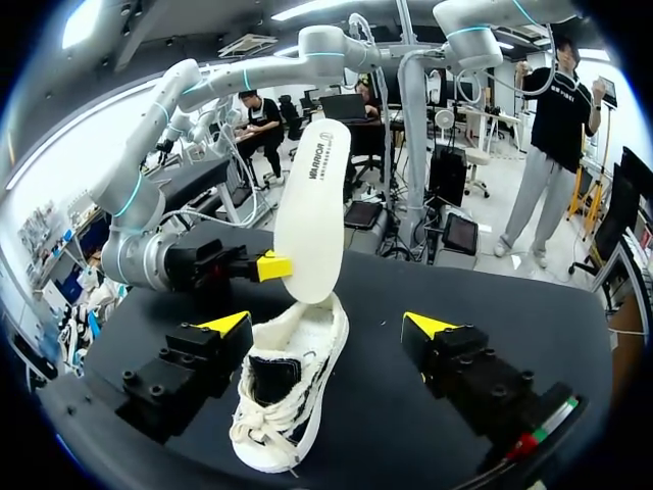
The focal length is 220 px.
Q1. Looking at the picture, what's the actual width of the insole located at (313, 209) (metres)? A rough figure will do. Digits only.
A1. 0.08

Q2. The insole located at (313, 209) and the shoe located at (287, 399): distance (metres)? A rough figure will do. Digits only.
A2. 0.20

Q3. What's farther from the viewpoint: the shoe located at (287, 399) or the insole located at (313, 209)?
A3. insole

